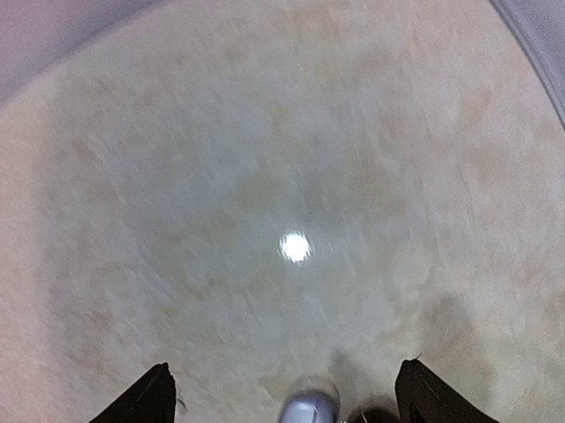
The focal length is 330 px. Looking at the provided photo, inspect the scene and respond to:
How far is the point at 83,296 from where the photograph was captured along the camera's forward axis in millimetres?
323

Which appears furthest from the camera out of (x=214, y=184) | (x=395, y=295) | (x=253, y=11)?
(x=253, y=11)

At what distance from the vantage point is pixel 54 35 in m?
0.403

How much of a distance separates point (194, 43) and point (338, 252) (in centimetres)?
30.6

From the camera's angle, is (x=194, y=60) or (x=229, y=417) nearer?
(x=229, y=417)

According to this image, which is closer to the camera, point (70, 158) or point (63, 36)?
point (70, 158)

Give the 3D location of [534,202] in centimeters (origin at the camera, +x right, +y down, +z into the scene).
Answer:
(23.0, -0.8, 23.8)

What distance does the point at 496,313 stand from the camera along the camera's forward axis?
0.228 metres

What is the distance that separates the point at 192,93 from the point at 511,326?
1.303ft

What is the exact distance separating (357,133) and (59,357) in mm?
432

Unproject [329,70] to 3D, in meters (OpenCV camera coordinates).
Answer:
(0.048, -0.144, 0.312)

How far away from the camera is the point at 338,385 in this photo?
246mm

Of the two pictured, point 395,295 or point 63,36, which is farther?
point 63,36

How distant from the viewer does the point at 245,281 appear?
285 mm

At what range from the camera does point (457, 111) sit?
10.74 inches

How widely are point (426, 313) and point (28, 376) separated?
50.6 centimetres

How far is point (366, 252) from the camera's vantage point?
0.873ft

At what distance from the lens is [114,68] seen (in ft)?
1.291

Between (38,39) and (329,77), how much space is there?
0.496 meters

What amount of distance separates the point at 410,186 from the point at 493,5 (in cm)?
27.8

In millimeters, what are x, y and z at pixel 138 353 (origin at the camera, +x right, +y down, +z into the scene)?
(-147, 146, 293)

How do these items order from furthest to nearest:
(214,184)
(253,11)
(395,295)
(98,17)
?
(98,17)
(253,11)
(214,184)
(395,295)

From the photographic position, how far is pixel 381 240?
26.6cm
